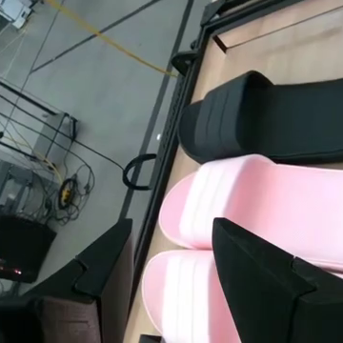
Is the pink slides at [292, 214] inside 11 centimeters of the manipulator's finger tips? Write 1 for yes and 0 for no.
0
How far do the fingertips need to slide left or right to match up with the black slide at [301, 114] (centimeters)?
right by 14.5 centimeters
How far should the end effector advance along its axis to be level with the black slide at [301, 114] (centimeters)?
about 20.5 centimeters
